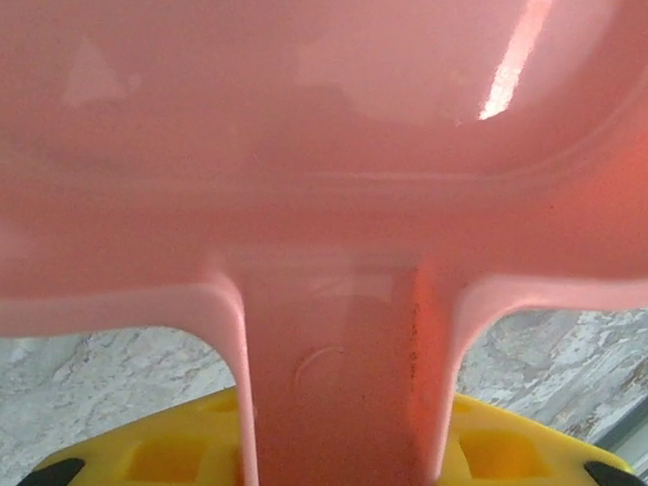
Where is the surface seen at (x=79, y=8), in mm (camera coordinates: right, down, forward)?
(-38, -37, 76)

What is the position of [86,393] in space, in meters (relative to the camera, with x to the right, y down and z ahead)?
(-0.062, 0.039, 0.131)

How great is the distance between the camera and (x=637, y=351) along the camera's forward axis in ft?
0.56

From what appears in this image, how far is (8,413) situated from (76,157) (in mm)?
83

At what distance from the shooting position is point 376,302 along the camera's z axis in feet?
0.20

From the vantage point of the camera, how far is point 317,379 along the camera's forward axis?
0.06 m

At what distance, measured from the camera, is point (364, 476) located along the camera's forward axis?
0.06 metres

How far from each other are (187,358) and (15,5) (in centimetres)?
8.7

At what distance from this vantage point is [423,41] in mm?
87

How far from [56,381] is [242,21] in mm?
100

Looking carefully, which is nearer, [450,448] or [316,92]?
[450,448]

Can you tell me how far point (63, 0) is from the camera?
0.07 meters

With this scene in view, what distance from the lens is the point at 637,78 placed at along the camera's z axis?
0.314 feet

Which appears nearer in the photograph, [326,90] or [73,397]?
[326,90]

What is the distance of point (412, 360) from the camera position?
61 millimetres

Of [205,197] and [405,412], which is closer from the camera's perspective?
[405,412]

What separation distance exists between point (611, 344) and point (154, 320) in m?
0.16
